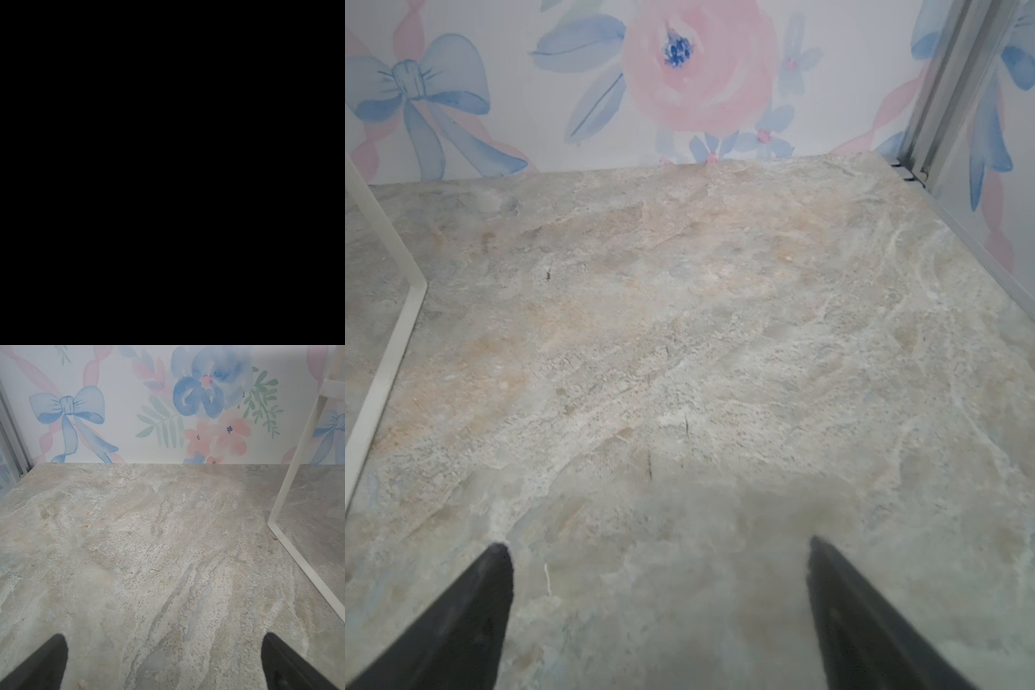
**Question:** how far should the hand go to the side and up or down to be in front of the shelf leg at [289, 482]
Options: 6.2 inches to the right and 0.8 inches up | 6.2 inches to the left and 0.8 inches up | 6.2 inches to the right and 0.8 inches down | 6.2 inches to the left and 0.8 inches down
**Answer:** 6.2 inches to the right and 0.8 inches up

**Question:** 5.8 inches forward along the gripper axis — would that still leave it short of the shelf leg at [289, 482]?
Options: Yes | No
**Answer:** Yes

